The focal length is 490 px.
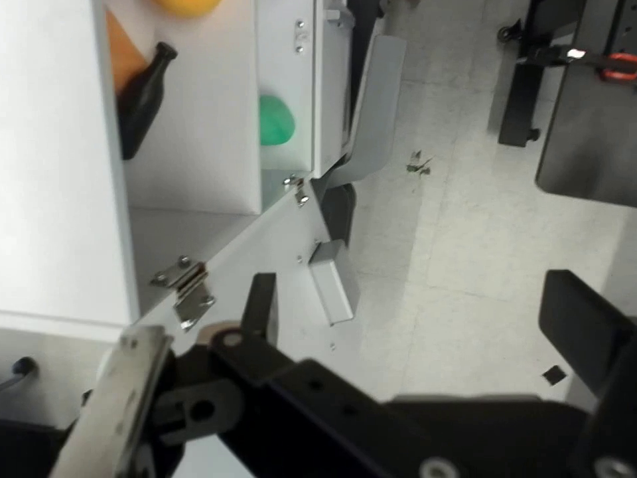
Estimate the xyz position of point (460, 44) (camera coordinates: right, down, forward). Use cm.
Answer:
(39.4, -53.7, 134.2)

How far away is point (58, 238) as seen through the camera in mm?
242

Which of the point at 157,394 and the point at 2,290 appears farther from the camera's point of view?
the point at 2,290

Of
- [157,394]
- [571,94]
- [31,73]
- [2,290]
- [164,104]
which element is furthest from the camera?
[571,94]

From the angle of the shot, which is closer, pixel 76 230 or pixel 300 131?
pixel 76 230

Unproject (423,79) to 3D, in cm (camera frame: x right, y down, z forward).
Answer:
(29.9, -45.5, 138.8)

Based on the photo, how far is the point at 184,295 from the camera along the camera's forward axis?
30.8cm

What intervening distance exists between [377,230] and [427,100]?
0.418m

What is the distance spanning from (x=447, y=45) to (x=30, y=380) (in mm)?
2083

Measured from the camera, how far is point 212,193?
0.454 m

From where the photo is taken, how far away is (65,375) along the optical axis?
2032mm

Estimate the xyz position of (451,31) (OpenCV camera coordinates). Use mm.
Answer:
(367, -573, 1341)

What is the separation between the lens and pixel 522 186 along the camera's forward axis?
1.399m

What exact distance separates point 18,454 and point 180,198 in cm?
101.7

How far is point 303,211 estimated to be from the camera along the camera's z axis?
61.5cm

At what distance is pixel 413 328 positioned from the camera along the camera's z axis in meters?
1.604

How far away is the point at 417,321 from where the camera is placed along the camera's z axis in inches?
62.70

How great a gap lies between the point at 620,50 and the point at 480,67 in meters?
0.778

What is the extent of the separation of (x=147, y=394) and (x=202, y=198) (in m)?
0.377

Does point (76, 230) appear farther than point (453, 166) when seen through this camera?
No

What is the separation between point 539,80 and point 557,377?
0.908 meters

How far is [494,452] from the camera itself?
0.082 m

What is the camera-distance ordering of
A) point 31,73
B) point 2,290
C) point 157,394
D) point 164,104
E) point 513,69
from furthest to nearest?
point 513,69 → point 164,104 → point 2,290 → point 31,73 → point 157,394
